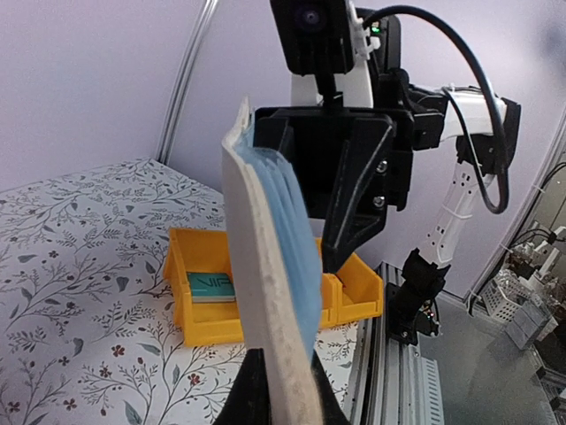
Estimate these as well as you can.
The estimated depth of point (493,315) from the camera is 69.6 centimeters.
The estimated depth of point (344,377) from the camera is 38.0 centimeters.
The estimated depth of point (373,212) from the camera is 16.5 centimeters.
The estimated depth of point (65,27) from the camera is 40.3 centimeters.
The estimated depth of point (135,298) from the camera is 37.8 centimeters.
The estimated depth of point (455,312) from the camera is 66.2 centimeters.
